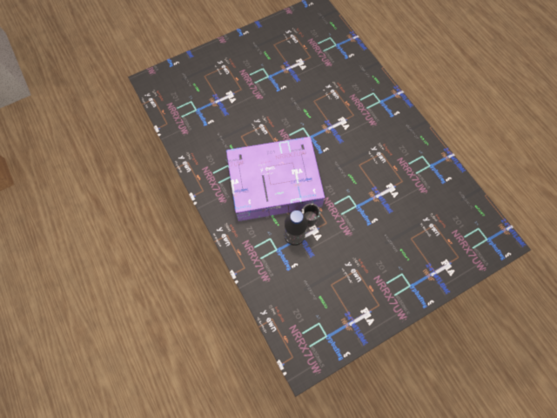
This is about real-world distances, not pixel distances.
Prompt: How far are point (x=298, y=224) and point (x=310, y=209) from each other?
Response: roughly 0.152 m

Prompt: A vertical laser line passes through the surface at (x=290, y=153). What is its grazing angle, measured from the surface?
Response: roughly 90°

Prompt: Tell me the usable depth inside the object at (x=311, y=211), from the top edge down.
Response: roughly 0.053 m

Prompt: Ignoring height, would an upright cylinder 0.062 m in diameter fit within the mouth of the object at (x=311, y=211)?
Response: no

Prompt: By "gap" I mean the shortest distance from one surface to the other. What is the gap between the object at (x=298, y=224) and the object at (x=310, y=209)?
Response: roughly 0.012 m

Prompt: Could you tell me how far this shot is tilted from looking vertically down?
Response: roughly 21°

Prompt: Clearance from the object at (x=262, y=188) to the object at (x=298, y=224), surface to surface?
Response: roughly 0.041 m

